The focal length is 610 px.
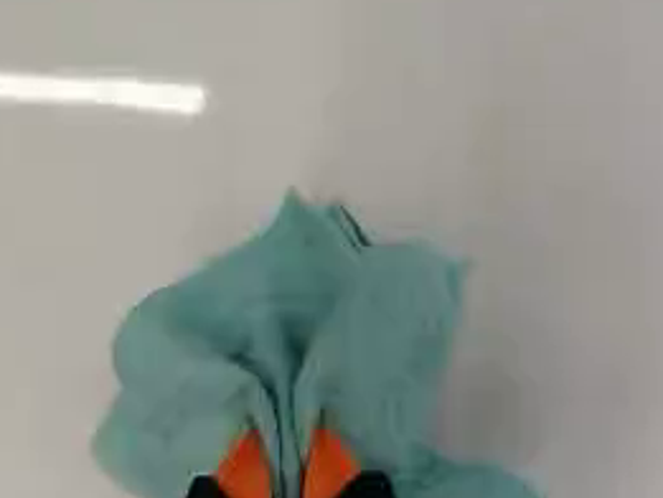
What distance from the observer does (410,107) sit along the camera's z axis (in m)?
0.259

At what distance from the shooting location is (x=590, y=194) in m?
0.243

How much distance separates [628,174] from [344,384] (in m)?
0.145

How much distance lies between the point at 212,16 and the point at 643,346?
222mm

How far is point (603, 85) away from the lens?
0.823 feet

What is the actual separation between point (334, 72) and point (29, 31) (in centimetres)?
14.7

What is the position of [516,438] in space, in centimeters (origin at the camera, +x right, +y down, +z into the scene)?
(7.0, 7.2, 22.7)

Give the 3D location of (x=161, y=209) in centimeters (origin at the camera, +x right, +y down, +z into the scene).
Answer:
(-7.5, -1.7, 26.6)

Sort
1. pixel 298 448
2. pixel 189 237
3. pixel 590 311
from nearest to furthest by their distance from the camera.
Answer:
pixel 298 448 → pixel 590 311 → pixel 189 237

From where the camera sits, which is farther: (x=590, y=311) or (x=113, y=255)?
(x=113, y=255)

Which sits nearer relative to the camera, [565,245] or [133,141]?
[565,245]

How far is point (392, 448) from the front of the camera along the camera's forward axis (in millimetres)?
170

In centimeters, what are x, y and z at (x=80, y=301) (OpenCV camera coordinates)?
(-11.3, 2.3, 26.3)

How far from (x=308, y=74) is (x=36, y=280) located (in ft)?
0.493

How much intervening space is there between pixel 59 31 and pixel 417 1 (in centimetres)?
16.2

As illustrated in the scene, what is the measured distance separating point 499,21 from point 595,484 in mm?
182

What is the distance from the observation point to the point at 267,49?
27.3 cm

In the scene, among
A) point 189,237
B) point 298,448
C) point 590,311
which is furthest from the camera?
point 189,237

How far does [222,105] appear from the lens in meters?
0.271

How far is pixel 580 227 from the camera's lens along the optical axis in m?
0.241

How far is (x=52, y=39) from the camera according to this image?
0.951 ft

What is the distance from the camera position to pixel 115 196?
0.886ft
